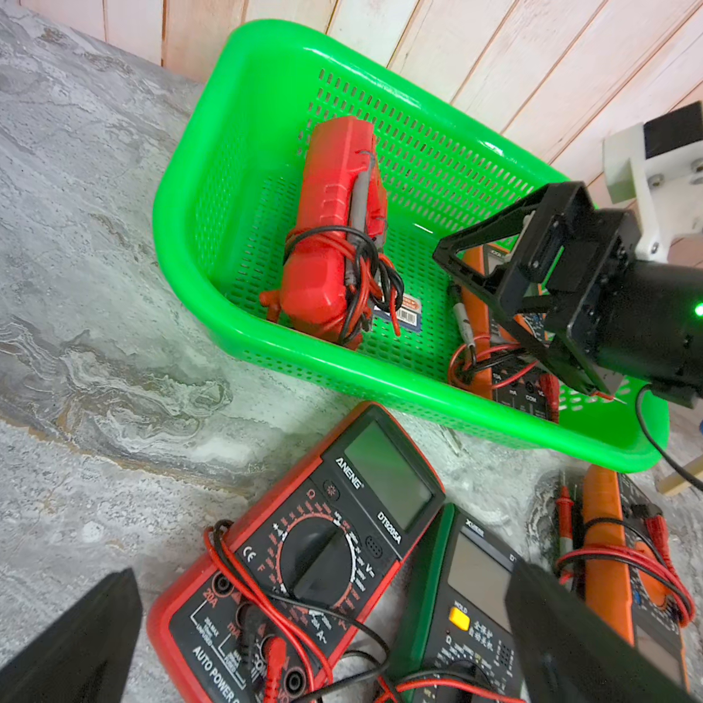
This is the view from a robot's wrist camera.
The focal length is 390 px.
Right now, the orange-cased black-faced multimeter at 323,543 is 0.14 metres from the gripper tips.
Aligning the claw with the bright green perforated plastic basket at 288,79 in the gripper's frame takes 0.03 metres left and 0.13 metres up.
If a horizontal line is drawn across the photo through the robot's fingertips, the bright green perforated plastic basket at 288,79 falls above it.
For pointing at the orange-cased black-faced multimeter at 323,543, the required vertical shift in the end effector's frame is down.
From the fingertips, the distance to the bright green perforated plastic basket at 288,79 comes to 0.34 metres.
